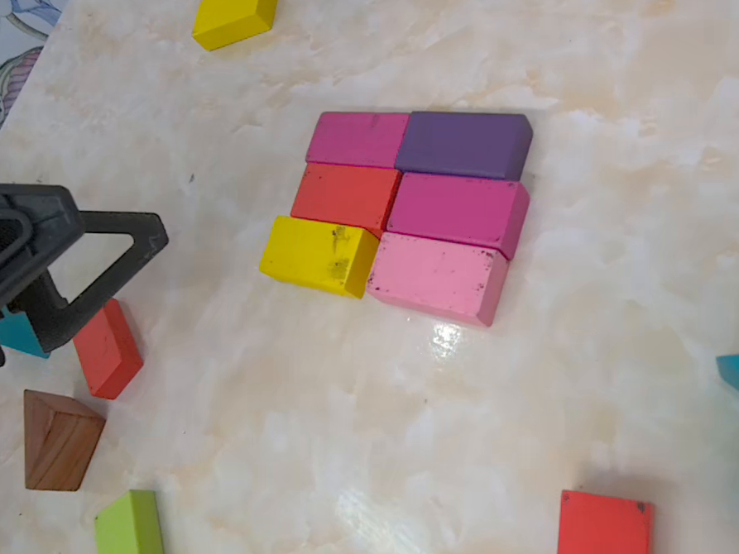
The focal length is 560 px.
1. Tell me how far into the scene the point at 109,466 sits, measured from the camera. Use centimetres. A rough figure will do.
34 cm from the camera.
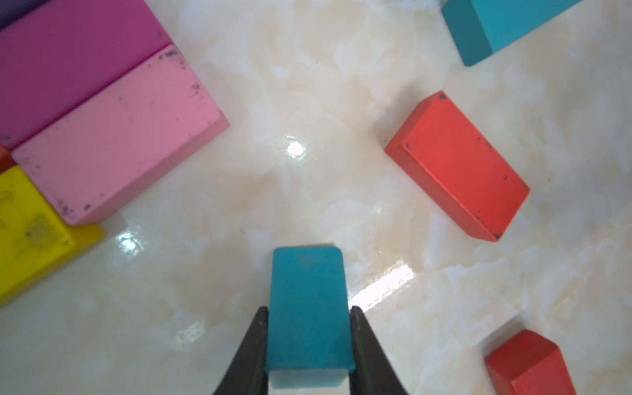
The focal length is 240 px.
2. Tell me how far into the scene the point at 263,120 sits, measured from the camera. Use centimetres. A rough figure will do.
10 cm from the camera.
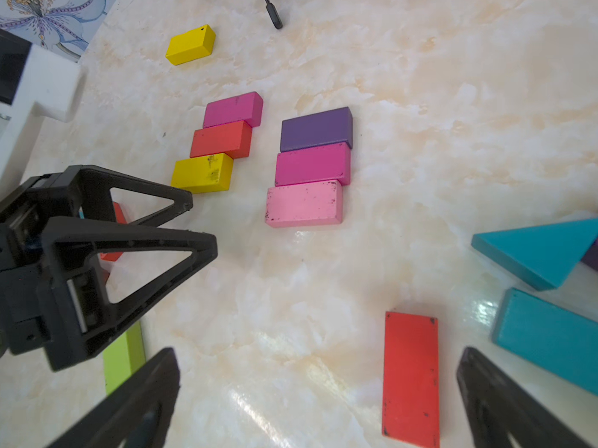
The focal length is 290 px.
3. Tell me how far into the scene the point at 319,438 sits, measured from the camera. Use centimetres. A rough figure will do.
19 cm from the camera.
